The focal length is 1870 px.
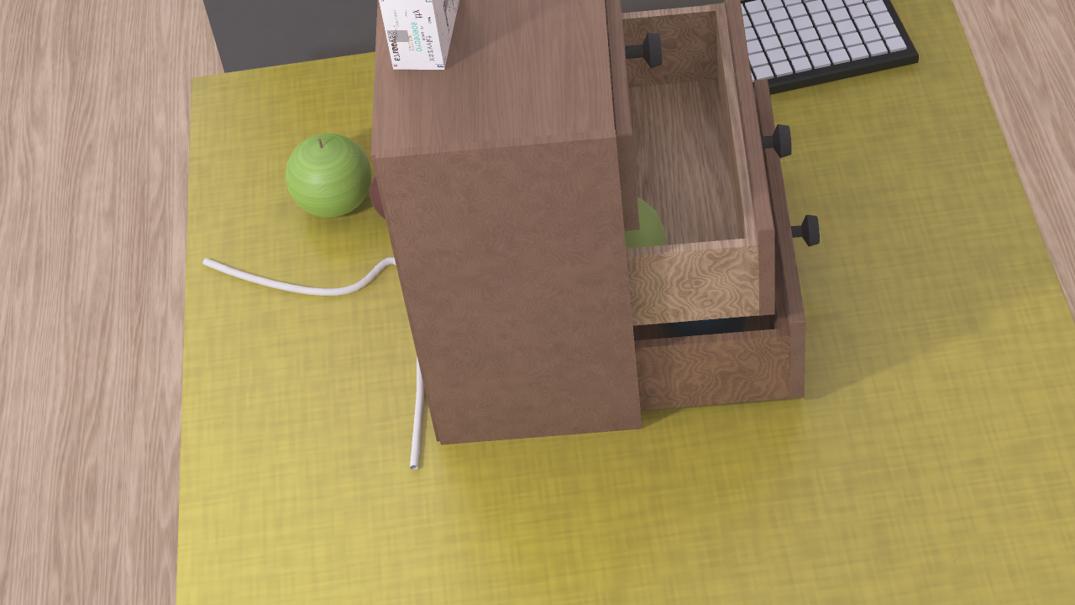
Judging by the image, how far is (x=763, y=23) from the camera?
185.7 cm

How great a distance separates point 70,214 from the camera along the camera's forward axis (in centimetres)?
286.2

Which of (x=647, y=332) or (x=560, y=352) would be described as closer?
(x=560, y=352)

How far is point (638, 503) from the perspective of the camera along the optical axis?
1.52 metres

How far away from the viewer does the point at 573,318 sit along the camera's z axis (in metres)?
1.46

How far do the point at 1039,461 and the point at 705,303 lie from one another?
303 millimetres

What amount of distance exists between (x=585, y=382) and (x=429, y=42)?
0.32m

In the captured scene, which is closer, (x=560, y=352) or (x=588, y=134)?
(x=588, y=134)

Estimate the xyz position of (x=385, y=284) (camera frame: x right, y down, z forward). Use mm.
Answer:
(-138, -16, 1701)

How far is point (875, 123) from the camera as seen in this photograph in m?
1.77

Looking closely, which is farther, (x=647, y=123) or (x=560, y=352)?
(x=647, y=123)

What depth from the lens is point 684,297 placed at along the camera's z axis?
4.800ft

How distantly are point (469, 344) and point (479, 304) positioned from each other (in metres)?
0.05

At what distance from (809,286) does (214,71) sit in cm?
163.1

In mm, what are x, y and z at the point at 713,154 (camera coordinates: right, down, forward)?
(150, -126, 1598)

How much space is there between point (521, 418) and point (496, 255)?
202mm

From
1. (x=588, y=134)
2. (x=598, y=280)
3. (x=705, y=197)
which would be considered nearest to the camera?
(x=588, y=134)

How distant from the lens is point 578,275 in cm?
141.9

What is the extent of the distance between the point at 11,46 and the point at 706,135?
6.093ft

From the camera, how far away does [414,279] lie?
141.7cm

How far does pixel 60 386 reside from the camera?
2.64m

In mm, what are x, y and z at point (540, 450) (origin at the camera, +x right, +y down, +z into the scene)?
(2, 124, 1563)

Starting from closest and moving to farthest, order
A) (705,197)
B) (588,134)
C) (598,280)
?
(588,134) < (598,280) < (705,197)
